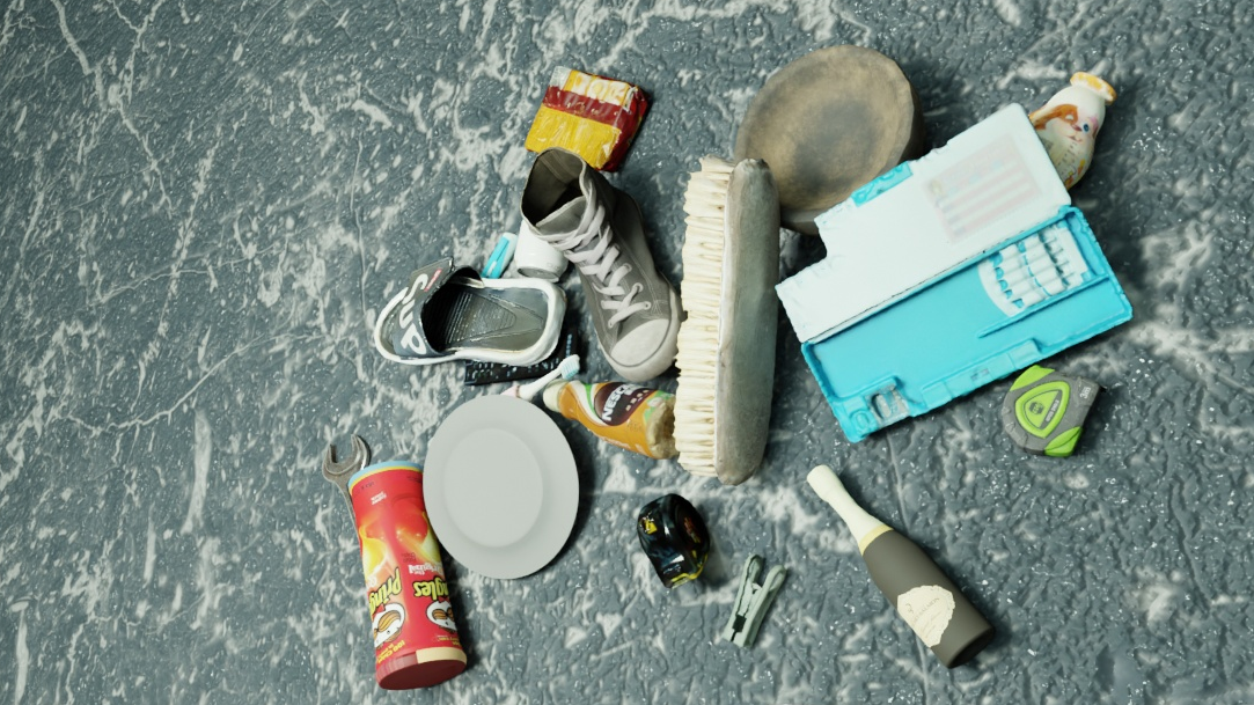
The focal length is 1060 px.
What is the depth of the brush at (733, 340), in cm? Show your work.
Edge pixels: (739, 160), (721, 482)
Actual span parallel to the image plane ≈ 26.7 cm
Apparent span = √((739 - 721)² + (482 - 160)²) = 323 px
Depth = focal length · actual span / apparent span = 1060 · 26.7 / 323 = 87.6 cm
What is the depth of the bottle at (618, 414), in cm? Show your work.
Edge pixels: (543, 390), (673, 429)
Actual span parallel to the image plane ≈ 12.6 cm
Apparent span = √((673 - 543)² + (429 - 390)²) = 136 px
Depth = focal length · actual span / apparent span = 1060 · 12.6 / 136 = 98.2 cm
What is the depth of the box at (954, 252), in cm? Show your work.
Edge pixels: (803, 355), (1080, 209)
Actual span parallel to the image plane ≈ 23.9 cm
Apparent span = √((1080 - 803)² + (355 - 209)²) = 313 px
Depth = focal length · actual span / apparent span = 1060 · 23.9 / 313 = 80.9 cm
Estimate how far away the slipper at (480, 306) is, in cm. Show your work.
Edge pixels: (378, 315), (564, 316)
Actual span parallel to the image plane ≈ 19.4 cm
Apparent span = √((564 - 378)² + (316 - 315)²) = 186 px
Depth = focal length · actual span / apparent span = 1060 · 19.4 / 186 = 110.6 cm
